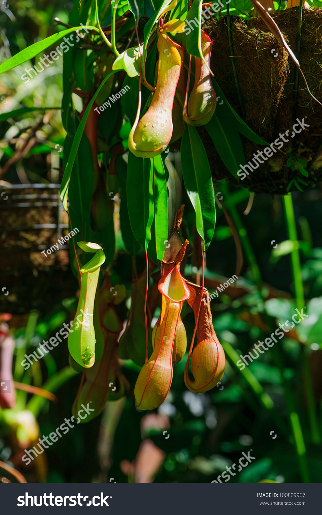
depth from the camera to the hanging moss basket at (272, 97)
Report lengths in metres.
0.582
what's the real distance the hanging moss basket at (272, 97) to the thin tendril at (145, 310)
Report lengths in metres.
0.298
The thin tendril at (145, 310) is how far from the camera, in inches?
19.6
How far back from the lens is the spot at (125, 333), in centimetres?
69.8
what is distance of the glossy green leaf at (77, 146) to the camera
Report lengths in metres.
0.542
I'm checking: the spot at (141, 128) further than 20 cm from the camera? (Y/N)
Y
